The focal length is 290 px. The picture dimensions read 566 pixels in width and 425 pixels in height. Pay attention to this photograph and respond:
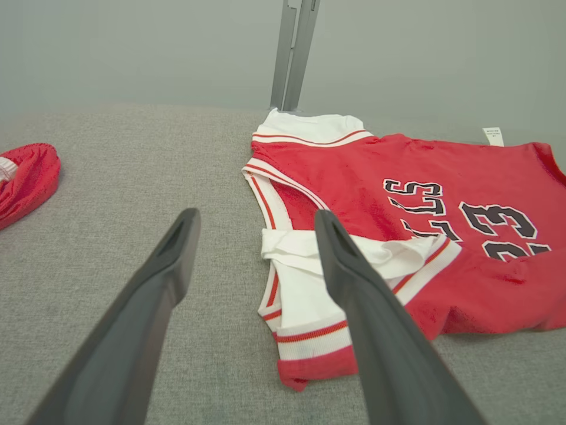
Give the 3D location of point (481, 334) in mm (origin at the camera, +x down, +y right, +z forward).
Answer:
(88, 143, 223)

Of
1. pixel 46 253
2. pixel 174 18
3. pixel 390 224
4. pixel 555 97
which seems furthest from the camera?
pixel 555 97

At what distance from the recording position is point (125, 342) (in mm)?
58

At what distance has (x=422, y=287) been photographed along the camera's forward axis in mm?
220

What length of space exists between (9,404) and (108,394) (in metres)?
0.168

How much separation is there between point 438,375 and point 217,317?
15.9cm

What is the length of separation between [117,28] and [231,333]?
2.308ft

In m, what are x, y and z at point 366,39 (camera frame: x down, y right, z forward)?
(-0.413, 0.199, 0.694)

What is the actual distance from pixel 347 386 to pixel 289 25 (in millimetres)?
708

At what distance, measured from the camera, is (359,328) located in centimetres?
7.3

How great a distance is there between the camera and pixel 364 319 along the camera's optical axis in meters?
0.072

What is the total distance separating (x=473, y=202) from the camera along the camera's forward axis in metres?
0.326

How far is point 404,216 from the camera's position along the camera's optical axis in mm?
282

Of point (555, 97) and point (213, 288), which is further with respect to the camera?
point (555, 97)

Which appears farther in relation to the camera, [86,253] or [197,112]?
[197,112]

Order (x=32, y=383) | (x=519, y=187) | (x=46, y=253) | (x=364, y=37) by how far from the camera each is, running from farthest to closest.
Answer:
1. (x=364, y=37)
2. (x=519, y=187)
3. (x=46, y=253)
4. (x=32, y=383)

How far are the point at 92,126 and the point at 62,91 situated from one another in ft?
1.519

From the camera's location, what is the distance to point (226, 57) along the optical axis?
0.664 m

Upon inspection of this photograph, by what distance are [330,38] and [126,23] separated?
46.6 cm

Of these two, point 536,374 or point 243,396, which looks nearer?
point 243,396

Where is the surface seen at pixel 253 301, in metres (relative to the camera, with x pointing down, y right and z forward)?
(0.064, -0.021, 0.206)

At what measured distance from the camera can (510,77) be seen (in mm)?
828

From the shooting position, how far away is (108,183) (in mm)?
261
